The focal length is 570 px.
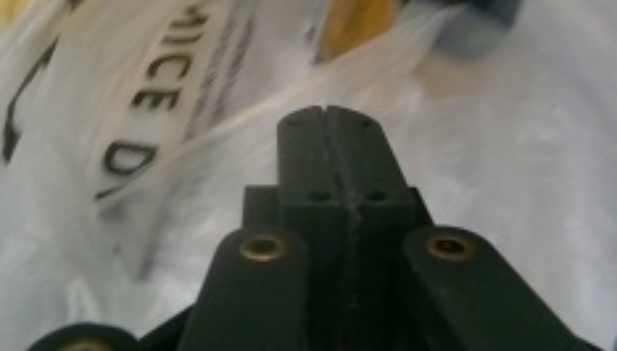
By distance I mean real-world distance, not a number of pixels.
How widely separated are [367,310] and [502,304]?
2.3 cm

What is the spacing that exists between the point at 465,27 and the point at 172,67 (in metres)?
0.094

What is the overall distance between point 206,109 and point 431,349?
12.6 centimetres

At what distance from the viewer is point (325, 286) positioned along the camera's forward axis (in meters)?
0.082

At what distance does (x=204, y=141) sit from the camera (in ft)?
0.568

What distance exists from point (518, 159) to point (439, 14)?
0.242 ft

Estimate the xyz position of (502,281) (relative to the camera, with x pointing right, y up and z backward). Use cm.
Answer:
(2.2, -1.2, -6.8)

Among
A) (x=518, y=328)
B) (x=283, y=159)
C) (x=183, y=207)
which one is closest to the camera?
(x=518, y=328)

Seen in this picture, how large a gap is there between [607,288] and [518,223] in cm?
3.2

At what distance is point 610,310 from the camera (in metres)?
0.184

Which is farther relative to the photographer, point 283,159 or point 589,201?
point 589,201

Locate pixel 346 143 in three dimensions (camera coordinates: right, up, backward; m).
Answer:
(0.006, 0.006, -0.099)

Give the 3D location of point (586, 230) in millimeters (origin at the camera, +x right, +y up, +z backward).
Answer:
(91, -18, -197)

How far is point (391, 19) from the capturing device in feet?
0.534

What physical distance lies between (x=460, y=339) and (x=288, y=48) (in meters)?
0.154

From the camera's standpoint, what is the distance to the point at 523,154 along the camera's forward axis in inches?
8.18

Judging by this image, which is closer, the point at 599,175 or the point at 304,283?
the point at 304,283

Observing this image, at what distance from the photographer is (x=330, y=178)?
89mm

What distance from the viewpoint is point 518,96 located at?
221 millimetres

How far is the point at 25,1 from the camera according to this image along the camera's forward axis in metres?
0.099

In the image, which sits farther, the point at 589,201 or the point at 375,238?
the point at 589,201

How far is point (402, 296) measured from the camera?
0.075m

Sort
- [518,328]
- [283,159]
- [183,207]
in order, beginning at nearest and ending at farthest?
[518,328], [283,159], [183,207]
